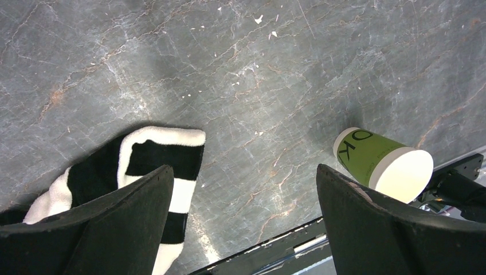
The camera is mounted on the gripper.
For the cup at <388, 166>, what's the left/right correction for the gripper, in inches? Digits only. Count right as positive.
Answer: +6.7
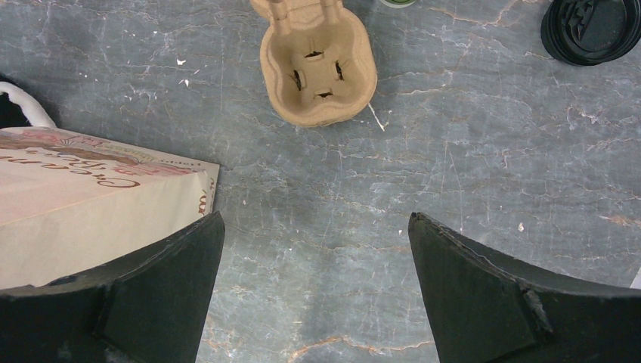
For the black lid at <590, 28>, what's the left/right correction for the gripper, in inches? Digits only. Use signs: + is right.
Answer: +11.5
